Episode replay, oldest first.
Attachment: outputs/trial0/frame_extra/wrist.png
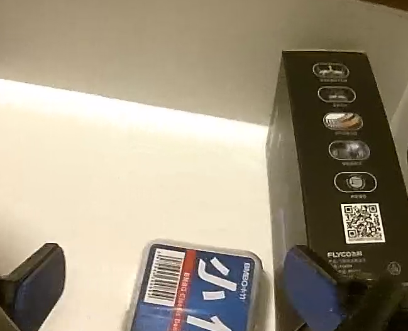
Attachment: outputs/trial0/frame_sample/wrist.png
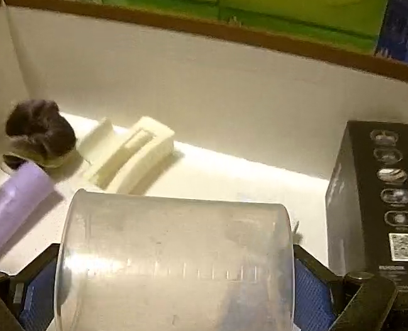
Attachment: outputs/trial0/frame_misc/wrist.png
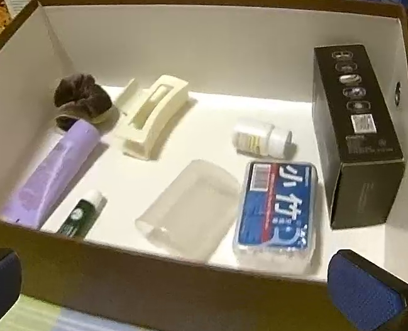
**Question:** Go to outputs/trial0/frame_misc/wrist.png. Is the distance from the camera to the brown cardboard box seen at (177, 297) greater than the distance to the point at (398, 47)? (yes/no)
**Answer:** No.

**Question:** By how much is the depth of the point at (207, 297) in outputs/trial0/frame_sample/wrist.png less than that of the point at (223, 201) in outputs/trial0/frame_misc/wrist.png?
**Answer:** 0.242 meters.

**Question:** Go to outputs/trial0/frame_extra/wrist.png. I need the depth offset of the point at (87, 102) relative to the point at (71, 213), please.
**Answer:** Approximately 0.042 meters.

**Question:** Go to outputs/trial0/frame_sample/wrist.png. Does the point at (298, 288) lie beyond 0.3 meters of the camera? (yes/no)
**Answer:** No.

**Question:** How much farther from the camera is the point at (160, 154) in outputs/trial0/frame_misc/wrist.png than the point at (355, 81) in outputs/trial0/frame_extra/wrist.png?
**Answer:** 0.207 meters.

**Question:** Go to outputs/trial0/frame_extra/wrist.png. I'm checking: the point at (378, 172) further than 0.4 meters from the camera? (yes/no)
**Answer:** No.

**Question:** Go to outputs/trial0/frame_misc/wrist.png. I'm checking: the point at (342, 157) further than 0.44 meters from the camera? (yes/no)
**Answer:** No.

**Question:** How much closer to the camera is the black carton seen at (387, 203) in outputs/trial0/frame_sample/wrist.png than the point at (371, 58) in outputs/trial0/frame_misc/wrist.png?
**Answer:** 0.127 meters.

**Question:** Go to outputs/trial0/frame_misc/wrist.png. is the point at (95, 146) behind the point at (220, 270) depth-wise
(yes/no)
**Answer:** Yes.

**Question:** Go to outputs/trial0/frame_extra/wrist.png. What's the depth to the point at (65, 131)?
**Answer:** Approximately 0.272 meters.

